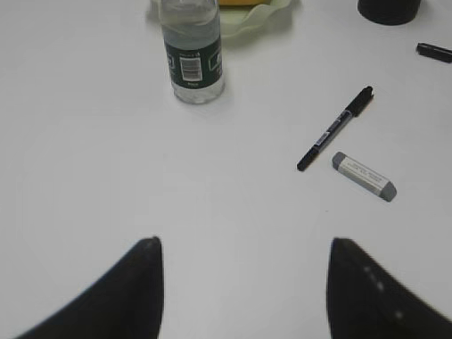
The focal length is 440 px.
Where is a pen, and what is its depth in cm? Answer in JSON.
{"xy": [334, 128], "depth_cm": 45.6}
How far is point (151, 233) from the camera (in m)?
0.391
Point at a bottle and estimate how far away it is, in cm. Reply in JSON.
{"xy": [192, 43], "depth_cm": 42.9}
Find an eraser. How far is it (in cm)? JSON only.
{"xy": [364, 176], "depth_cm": 41.2}
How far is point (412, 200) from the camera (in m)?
0.406
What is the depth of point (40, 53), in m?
0.560
